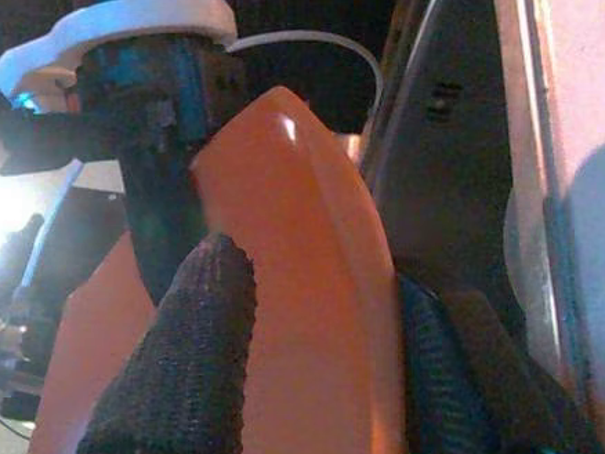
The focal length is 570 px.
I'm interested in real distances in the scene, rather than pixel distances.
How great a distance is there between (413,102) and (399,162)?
66 mm

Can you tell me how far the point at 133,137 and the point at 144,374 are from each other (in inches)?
4.78

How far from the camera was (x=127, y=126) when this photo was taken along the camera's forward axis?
0.564 feet

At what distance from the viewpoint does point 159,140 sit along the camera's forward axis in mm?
174

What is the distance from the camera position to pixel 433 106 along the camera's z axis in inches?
17.72

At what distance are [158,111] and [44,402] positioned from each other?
0.149 m

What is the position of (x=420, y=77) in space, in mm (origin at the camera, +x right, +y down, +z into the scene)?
(88, -112, 427)

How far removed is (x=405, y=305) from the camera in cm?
8.3

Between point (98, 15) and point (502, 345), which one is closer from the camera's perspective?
point (502, 345)

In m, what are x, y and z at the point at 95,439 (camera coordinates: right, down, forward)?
(-0.023, 0.024, 0.061)

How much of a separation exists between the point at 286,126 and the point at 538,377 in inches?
2.98

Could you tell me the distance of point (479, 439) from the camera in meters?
0.064

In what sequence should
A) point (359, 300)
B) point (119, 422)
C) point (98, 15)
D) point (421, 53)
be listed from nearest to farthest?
point (119, 422), point (359, 300), point (98, 15), point (421, 53)

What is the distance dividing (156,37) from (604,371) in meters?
0.148

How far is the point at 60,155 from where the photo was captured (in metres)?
0.174

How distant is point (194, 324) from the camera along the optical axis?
0.072 meters

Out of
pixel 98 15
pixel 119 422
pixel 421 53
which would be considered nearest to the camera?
pixel 119 422

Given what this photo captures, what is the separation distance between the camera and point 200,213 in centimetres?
17.1

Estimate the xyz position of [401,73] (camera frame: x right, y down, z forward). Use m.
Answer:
(0.079, -0.123, 0.453)

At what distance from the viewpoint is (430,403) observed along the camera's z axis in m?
0.073

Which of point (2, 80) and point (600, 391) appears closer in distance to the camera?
point (600, 391)

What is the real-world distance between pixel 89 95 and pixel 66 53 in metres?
0.016
